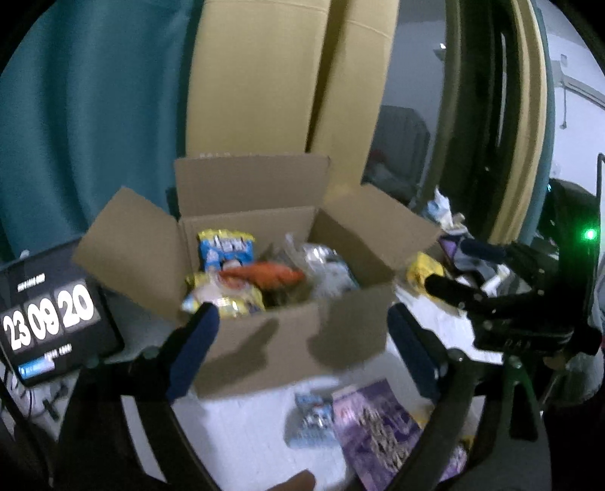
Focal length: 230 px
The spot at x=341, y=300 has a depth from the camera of 9.6 inches.
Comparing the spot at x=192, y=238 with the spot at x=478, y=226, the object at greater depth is the spot at x=478, y=226.
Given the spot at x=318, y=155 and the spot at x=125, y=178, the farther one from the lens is the spot at x=318, y=155.
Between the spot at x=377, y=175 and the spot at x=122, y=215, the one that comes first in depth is the spot at x=122, y=215.
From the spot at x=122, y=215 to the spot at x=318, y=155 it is 12.5 inches.
